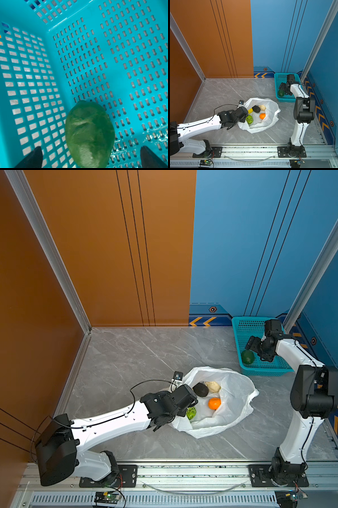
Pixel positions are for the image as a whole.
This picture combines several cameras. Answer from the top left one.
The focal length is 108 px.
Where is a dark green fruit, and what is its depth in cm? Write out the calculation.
Position in the image: (89, 136)
Opposite edges: (64, 132), (114, 142)
Apparent span = √((114 − 64)² + (142 − 132)²) = 51 px
Actual span ≈ 6.4 cm
Depth = focal length × actual span ÷ apparent span = 108 × 6.4 ÷ 51 = 13.6 cm
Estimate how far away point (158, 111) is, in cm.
15.9
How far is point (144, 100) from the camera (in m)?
0.16
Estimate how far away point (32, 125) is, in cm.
13.3
